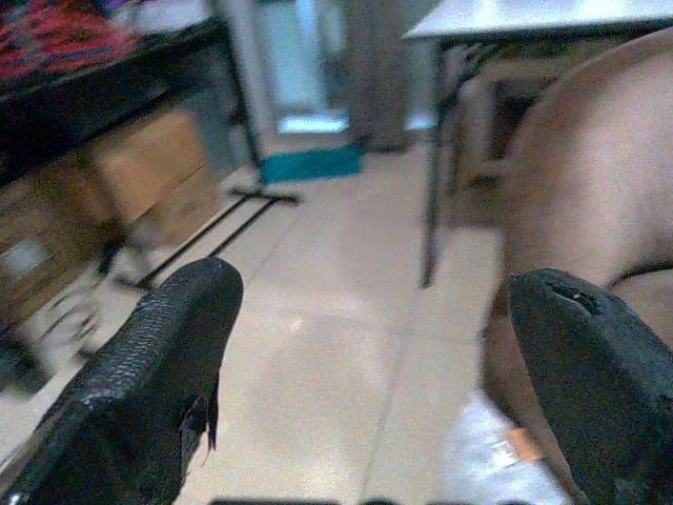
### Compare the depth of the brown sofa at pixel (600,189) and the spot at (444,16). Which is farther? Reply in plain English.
It's the spot at (444,16).

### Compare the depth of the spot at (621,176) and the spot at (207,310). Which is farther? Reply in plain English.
It's the spot at (621,176).

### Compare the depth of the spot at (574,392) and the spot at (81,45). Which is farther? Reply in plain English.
It's the spot at (81,45).

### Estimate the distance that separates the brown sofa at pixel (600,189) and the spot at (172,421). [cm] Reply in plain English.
approx 65.0 centimetres

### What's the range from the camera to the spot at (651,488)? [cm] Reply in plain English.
Approximately 6.5 centimetres.

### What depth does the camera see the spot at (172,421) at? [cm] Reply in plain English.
Maybe 6.4 centimetres.

